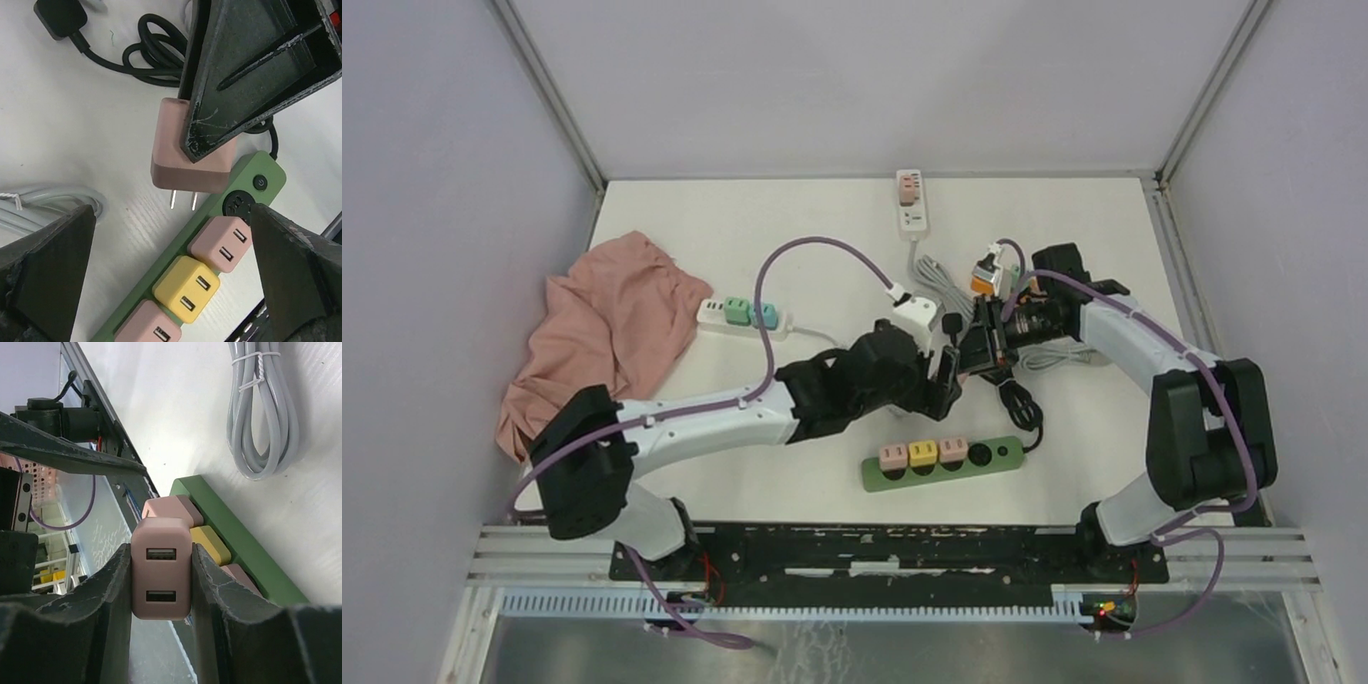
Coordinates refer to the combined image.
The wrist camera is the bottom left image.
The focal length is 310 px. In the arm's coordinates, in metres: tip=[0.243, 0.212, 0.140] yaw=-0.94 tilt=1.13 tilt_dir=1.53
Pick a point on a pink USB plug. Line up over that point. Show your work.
Pink USB plug: pixel (162, 581)
Going straight down, the gripper lands at: (325, 509)
Gap right in the picture: about 0.021 m (as if seen from straight overhead; perspective puts the point's pixel left of the landing spot)
Gap up in the picture: about -0.004 m
Picture right, in the arm's axes = (cos(yaw), sin(yaw)) = (cos(-0.94), sin(-0.94)) = (0.590, -0.808)
Picture up, in the arm's axes = (-sin(yaw), cos(yaw)) = (0.808, 0.590)
Move = gap right * picture right + gap up * picture up = 0.021 * (0.590, -0.808) + (-0.004) * (0.808, 0.590) = (0.009, -0.019) m
Goal = tip + move = (0.243, 0.212) + (0.009, -0.019) = (0.252, 0.193) m
Distance to move = sqrt(0.009^2 + (-0.019)^2) = 0.021 m
Already lined up (within 0.02 m)? 0.021 >= 0.02, so no
